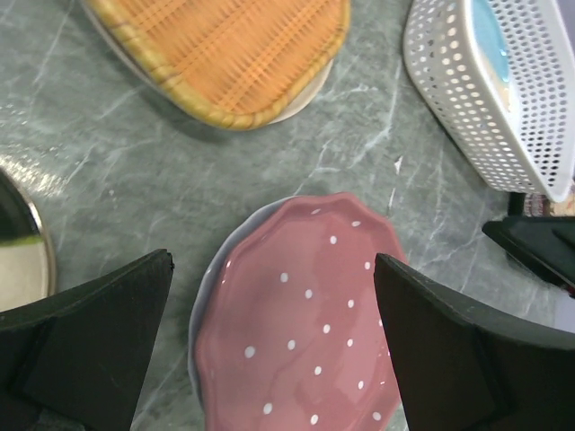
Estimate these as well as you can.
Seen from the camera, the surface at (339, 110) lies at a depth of 33 cm.
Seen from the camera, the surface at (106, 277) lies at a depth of 11 cm.
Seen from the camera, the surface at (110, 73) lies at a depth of 21 cm.
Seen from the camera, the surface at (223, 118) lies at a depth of 22 cm.
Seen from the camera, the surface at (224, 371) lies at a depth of 20 cm.
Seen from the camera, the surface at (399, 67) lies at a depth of 39 cm.
